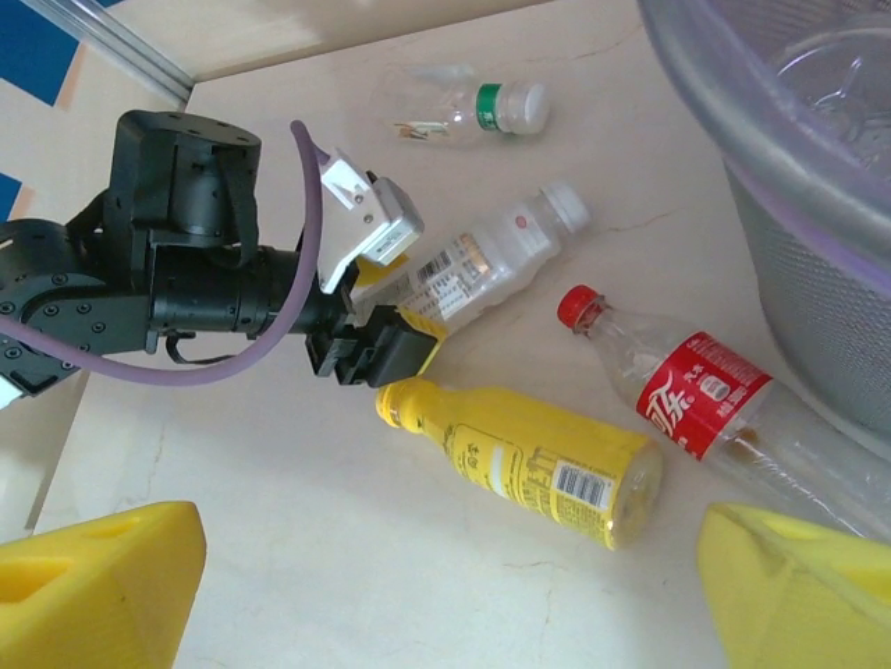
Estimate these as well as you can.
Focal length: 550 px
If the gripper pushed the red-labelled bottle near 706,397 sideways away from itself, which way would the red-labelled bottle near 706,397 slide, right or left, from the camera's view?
right
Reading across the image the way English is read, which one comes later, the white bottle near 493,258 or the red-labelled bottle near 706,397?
the red-labelled bottle
